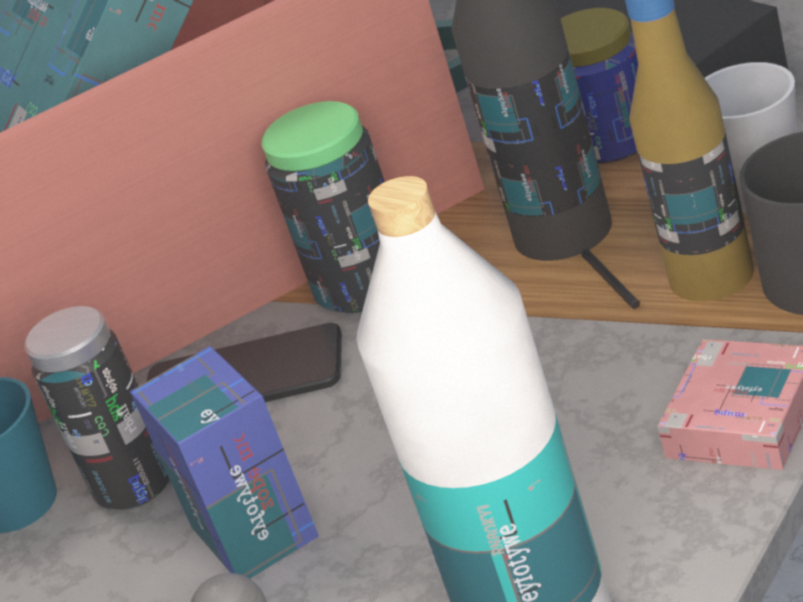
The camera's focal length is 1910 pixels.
In camera coordinates, the box located at <736, 405> has a depth of 1.19m.
Between the spot at <588, 3> and the jar located at <95, 406>, the lens is nearest to the jar located at <95, 406>.
Of the spot at <332, 341> and the spot at <283, 492>, the one farther from the camera is the spot at <332, 341>.
As for the spot at <435, 163> and the bottle located at <686, 161>, the farther away is the spot at <435, 163>.
Of the spot at <441, 525> and the spot at <647, 465>, the shallower in depth is the spot at <441, 525>.
In camera coordinates, the spot at <380, 282> has a depth of 0.96m.
Straight-line distance, the jar located at <95, 406> to the bottle located at <686, 161>: 0.42m.
